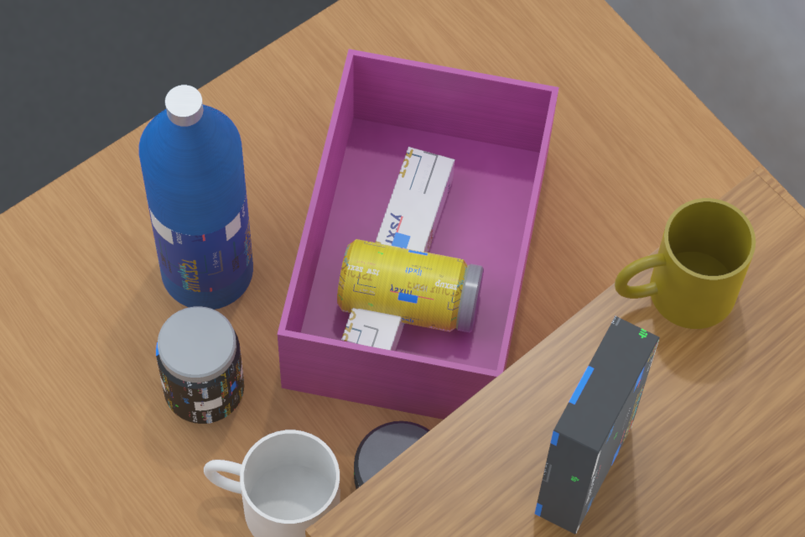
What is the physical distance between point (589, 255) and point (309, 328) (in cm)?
27.9

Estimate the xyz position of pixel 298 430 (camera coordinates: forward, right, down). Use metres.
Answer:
(1.865, -0.091, 0.142)

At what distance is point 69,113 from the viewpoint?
114.46 inches

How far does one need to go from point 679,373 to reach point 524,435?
13.5 cm

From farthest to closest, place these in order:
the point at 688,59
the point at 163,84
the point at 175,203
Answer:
1. the point at 163,84
2. the point at 688,59
3. the point at 175,203

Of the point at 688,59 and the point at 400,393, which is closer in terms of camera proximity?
the point at 400,393

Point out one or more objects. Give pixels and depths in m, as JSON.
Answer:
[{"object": "mug", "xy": [283, 482], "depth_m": 1.925}, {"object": "box", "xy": [594, 424], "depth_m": 1.469}]

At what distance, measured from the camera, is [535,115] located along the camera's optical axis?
2.022 metres

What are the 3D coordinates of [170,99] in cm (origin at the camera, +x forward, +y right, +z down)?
(174.4, -19.0, -13.9)

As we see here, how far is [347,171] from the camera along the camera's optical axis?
2069 mm

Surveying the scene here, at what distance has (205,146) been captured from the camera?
1.774 metres

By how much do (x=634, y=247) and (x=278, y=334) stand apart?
0.385 m

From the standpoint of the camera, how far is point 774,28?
7.315 feet

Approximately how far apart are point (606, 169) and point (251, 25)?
3.332 feet

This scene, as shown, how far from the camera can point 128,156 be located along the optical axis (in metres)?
2.075

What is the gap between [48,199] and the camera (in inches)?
80.79

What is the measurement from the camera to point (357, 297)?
195.2cm

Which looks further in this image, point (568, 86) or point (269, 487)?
point (568, 86)
